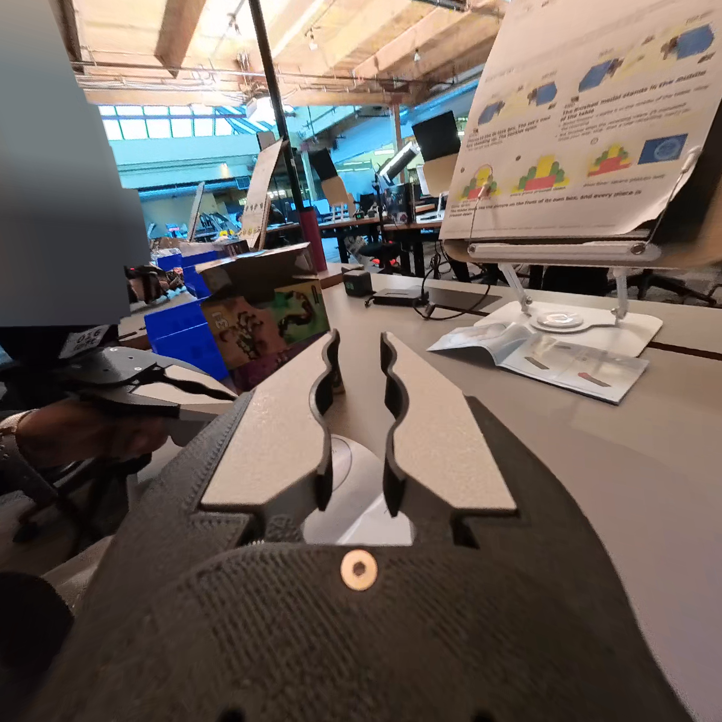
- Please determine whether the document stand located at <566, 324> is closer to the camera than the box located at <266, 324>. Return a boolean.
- False
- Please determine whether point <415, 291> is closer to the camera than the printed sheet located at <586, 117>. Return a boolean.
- False
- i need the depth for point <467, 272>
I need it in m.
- 2.556 m
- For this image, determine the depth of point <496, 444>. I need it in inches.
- 3.1 in
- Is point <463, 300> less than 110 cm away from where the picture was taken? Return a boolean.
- True
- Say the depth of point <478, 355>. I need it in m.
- 0.452 m
